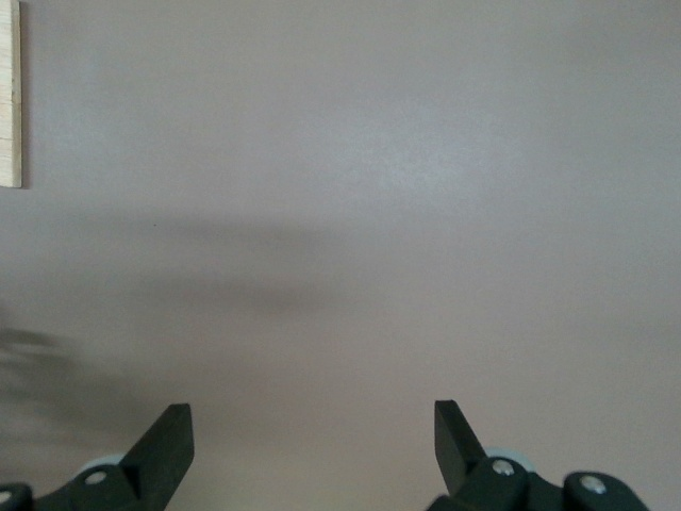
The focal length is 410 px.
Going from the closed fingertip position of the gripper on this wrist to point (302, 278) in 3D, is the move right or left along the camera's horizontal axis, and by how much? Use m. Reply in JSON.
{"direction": "left", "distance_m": 0.047}

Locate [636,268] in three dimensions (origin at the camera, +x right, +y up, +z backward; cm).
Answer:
(42.4, -1.7, -58.9)

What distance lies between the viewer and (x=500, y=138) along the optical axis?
56.0cm

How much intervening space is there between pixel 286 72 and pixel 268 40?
0.046 metres

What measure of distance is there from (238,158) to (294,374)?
1.050 feet

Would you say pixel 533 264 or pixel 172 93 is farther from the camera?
pixel 533 264

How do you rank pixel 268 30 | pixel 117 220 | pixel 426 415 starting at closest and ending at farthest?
pixel 268 30 < pixel 117 220 < pixel 426 415

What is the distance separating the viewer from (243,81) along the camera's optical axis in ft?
1.795

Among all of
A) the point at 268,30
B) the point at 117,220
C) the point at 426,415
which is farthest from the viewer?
the point at 426,415

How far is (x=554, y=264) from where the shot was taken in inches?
23.11

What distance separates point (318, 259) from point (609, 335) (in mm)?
444

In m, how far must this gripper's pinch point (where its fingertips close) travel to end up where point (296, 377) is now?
0.466

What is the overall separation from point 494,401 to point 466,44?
510 millimetres

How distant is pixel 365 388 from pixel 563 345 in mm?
300

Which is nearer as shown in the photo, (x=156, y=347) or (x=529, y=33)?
(x=529, y=33)

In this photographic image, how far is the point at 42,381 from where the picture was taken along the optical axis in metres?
0.609

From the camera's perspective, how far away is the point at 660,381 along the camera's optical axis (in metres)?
0.615

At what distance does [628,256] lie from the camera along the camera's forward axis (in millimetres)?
586

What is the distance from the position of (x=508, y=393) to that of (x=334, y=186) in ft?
1.317

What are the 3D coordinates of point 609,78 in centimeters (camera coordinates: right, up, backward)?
(35.7, 24.0, -54.7)

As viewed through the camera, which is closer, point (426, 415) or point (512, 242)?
point (512, 242)

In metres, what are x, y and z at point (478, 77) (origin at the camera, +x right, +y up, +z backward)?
(0.181, 0.241, -0.547)

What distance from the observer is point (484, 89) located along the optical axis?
0.549 metres

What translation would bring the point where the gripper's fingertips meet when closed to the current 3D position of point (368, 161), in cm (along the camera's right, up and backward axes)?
(4.6, 19.1, -40.0)

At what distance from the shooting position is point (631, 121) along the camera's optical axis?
1.825 feet

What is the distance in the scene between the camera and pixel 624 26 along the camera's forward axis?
537 millimetres

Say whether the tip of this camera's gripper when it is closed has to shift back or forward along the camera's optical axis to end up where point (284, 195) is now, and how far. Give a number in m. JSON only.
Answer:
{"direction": "forward", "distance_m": 0.407}
